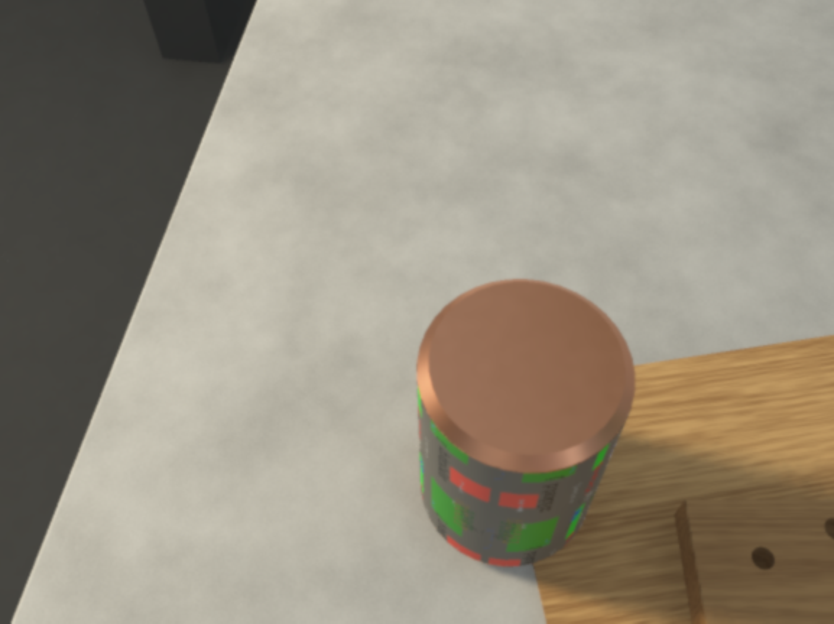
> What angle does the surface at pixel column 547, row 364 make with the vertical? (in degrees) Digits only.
90
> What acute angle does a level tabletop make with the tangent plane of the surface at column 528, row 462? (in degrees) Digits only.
45
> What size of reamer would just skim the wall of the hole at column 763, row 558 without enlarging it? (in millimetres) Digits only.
9
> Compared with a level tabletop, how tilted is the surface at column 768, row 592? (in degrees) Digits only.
0
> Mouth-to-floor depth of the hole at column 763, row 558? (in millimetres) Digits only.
10
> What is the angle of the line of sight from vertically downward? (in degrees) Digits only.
32
